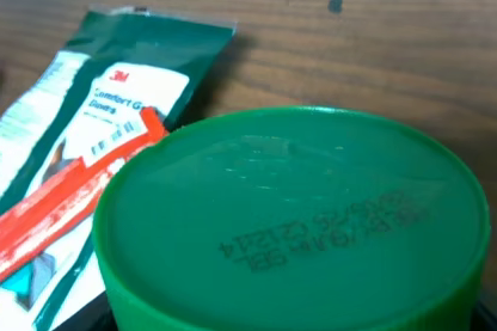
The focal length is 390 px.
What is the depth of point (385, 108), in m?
0.21
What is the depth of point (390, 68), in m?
0.22
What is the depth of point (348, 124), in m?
0.09
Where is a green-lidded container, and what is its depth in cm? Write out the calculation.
Location: (293, 227)
Edge pixels: (94, 241), (488, 241)
Size in pixels = 488 - 94 = 394 px
Real size ~ 6.4 cm
Depth = focal length * real size / size in pixels = 390 * 6.4 / 394 = 6.3 cm
